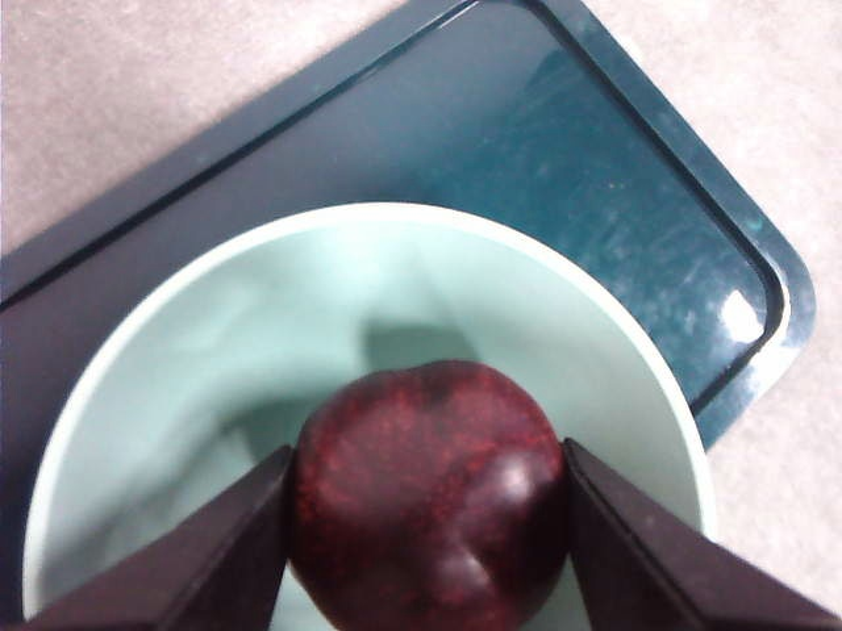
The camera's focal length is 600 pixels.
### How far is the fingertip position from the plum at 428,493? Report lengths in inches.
1.1 inches

